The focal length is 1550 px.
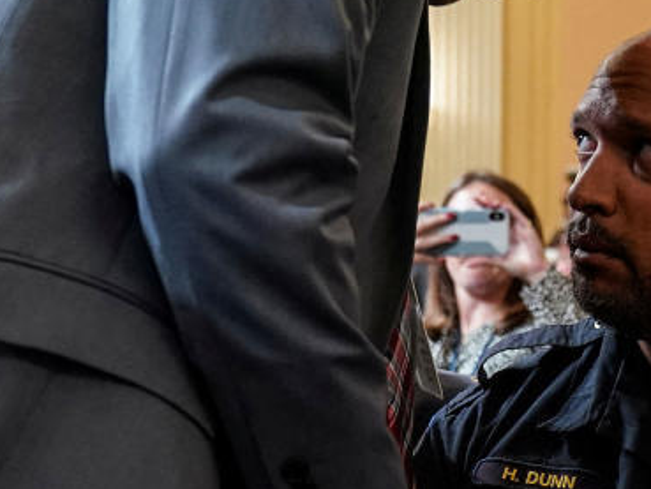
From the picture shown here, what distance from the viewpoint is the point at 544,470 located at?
1562mm

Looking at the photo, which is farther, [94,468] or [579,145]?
[579,145]

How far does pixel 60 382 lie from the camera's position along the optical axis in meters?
0.90

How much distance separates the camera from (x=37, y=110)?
947 mm

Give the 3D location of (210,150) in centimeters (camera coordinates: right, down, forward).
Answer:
(-6, -5, 86)

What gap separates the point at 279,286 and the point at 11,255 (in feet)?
0.53

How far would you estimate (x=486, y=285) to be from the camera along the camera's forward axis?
3.50 metres

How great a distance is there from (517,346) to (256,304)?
0.94 meters

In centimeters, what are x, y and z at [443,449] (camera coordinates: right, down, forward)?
(13, 22, 164)

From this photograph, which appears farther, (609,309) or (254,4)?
(609,309)

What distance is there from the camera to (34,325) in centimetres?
89

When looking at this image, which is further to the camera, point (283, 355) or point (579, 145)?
point (579, 145)

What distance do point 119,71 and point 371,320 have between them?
0.82 feet

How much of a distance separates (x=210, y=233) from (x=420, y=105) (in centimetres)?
28

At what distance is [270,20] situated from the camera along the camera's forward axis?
0.87 metres

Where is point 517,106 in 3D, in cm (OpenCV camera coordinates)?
(129, -93, 1041)

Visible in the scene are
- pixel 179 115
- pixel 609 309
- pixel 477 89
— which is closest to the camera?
pixel 179 115

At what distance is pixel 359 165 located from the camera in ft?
3.18

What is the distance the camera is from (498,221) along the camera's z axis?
337cm

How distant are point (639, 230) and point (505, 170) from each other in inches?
352

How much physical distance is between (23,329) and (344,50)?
0.80 ft

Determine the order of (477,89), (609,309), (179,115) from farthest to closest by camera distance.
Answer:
(477,89), (609,309), (179,115)

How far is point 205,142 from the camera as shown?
857 millimetres
